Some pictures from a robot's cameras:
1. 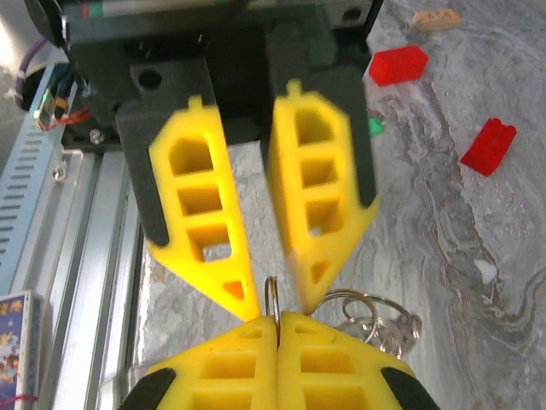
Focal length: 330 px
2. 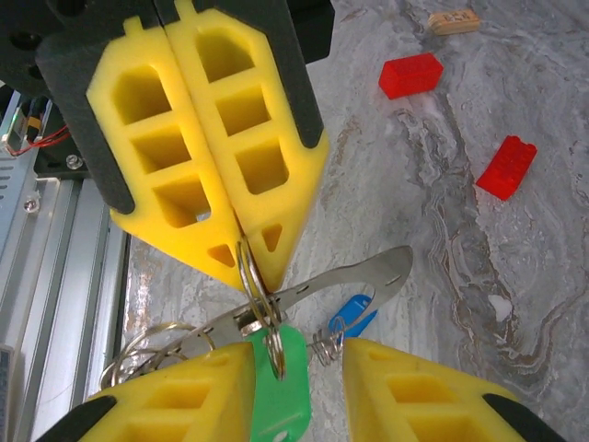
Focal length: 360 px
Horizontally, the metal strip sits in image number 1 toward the left.
